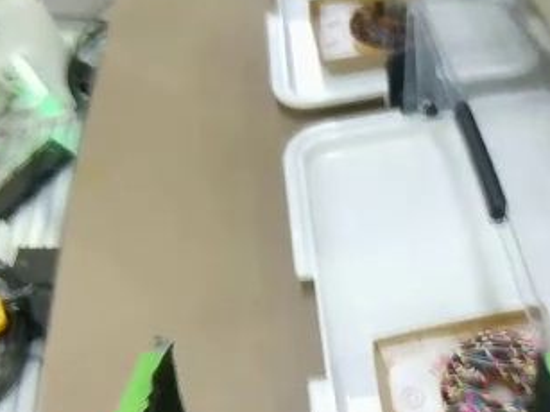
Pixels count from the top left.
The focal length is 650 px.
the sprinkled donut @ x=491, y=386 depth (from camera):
44.5 centimetres
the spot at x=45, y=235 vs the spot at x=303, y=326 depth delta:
33.3 centimetres
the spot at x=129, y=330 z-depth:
58.8 centimetres
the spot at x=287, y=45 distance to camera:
78.3 centimetres
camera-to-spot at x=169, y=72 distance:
82.0 centimetres
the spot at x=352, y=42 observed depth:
76.7 centimetres
